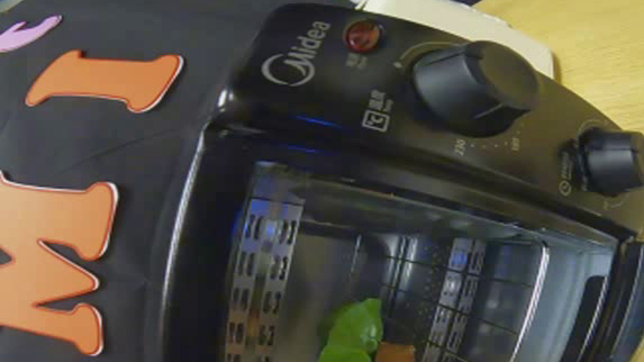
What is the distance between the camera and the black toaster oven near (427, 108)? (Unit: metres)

It's 0.120 m away.

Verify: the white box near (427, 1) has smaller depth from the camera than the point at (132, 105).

Yes

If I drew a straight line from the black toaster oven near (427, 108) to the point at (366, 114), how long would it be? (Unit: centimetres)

It comes to 2.3 cm.

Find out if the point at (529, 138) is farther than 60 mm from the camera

Yes

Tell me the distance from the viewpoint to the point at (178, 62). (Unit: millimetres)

Approximately 587 mm.

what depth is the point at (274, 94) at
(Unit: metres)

About 0.106 m.

